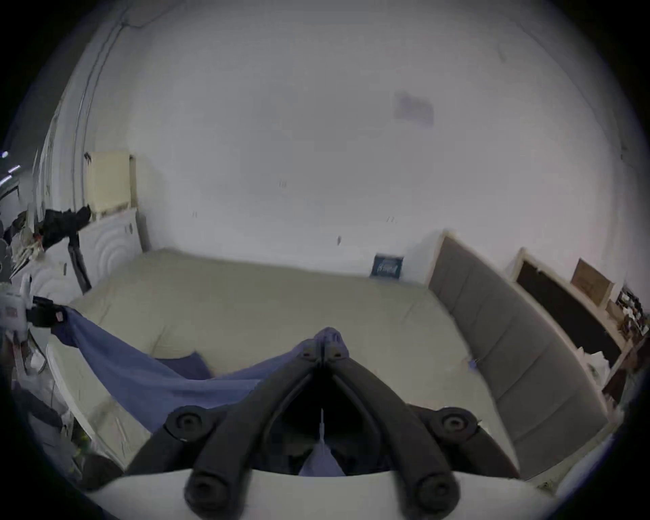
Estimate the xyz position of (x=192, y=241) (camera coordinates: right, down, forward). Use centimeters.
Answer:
(-93.3, -13.6, 114.4)

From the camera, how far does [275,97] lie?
819 mm

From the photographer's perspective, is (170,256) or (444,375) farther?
(170,256)

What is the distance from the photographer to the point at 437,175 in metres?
0.905

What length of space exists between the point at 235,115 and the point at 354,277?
124.4 cm

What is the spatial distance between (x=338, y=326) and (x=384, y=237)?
0.551 meters

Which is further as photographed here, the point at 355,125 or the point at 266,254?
the point at 266,254

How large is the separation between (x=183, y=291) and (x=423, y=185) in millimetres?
1459

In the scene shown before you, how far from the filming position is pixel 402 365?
613 mm

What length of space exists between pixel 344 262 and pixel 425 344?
0.623 m

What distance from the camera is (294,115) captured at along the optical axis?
33.74 inches

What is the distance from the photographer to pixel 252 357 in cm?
59.4

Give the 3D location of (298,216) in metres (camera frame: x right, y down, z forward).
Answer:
(-0.149, -0.243, 1.046)

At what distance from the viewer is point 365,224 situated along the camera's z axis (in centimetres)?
103.3

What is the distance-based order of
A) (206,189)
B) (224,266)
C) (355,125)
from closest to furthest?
(355,125)
(206,189)
(224,266)

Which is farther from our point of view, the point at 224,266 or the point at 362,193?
the point at 224,266

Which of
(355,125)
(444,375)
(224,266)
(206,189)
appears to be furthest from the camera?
(224,266)

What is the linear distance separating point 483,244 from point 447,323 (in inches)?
24.42

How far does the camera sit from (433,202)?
95.8cm

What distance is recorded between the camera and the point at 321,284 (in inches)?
47.35

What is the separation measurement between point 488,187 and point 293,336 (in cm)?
141.1

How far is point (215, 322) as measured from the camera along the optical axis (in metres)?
0.722

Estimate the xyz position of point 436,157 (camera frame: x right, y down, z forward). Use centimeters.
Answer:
(62.9, -58.0, 87.2)
